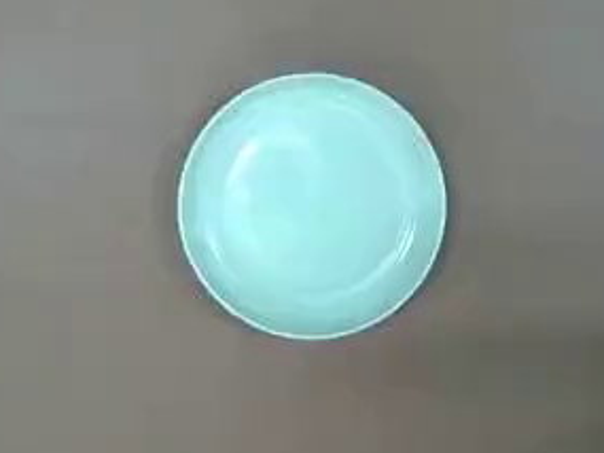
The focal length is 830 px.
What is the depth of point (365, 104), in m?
0.62
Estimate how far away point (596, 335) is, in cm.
64.4
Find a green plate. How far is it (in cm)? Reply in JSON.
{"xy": [314, 204], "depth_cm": 63.2}
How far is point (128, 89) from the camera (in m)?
0.64
